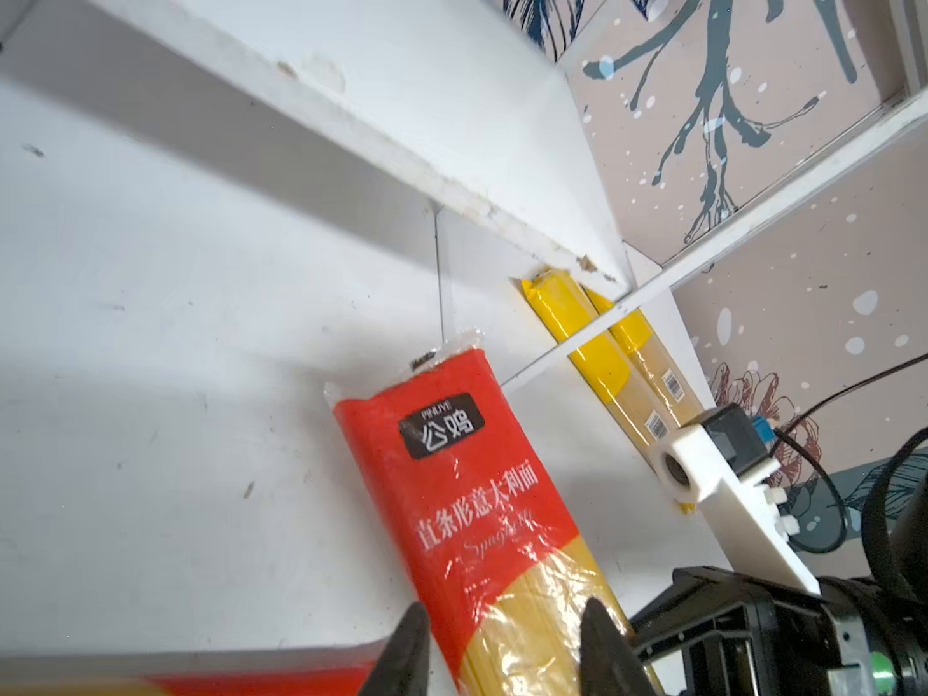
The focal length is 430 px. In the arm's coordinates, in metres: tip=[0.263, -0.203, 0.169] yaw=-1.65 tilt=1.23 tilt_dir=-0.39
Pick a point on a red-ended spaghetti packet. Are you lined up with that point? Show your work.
Red-ended spaghetti packet: pixel (503, 570)
Going straight down, the gripper lands at: (277, 670)
Gap right in the image ≈ 0.064 m
Gap up in the image ≈ 0.033 m
Image right, in the arm's axes = (cos(yaw), sin(yaw)) = (cos(-1.65), sin(-1.65)) = (-0.079, -0.997)
Image up, in the arm's axes = (-sin(yaw), cos(yaw)) = (0.997, -0.079)
Move = gap right × image right + gap up × image up = 0.064 × (-0.079, -0.997) + 0.033 × (0.997, -0.079) = (0.028, -0.066) m
Goal = tip + move = (0.263, -0.203) + (0.028, -0.066) = (0.291, -0.269) m
Distance to move = √(0.028² + (-0.066)²) = 0.072 m
Lined up (within 0.02 m)? 0.072 ≥ 0.02, so no
